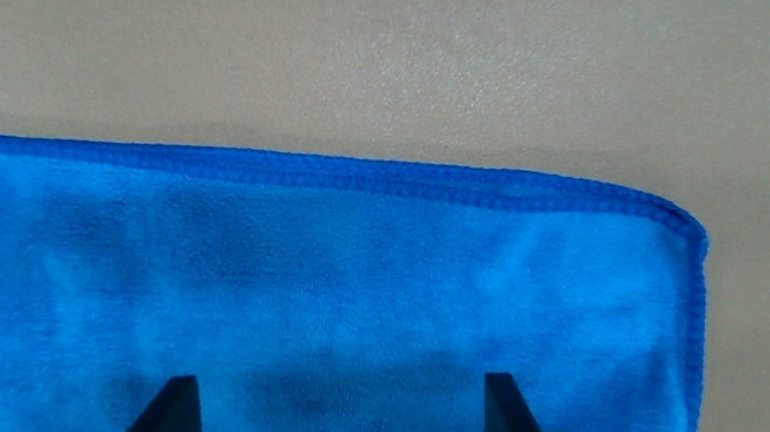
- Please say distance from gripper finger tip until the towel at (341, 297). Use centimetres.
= 2.8
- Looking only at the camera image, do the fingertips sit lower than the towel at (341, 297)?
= yes
